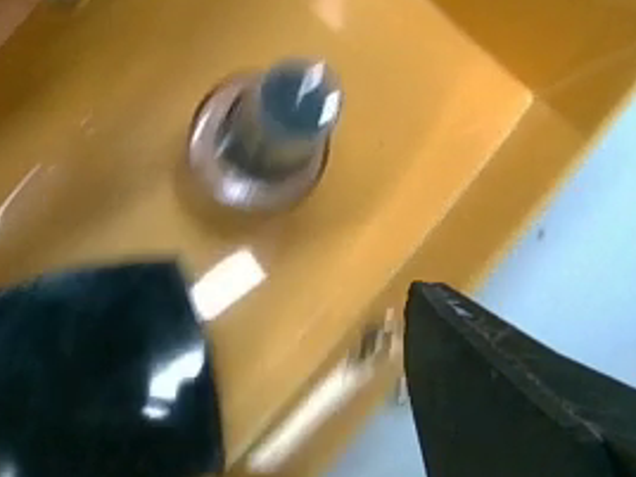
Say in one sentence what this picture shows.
A blurry close-up looks into a yellow-orange tray holding a small shiny item with a dark top, with glossy black shapes at the lower edges of the view.
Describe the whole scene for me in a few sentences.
A glossy yellow-orange tray or box fills most of the view, and a small shiny item with a dark rounded top stands inside it. Black shapes, possibly parts of a gripper, reach in from the lower left and lower right. Outside the tray is a pale bluish-white surface, and the whole image is somewhat blurred.
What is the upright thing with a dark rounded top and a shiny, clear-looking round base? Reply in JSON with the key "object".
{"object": "small shiny container or bottle with a dark rounded cap, exact type unclear"}
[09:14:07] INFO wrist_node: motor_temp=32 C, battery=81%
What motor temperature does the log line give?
32 C
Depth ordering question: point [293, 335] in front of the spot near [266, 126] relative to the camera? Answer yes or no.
no
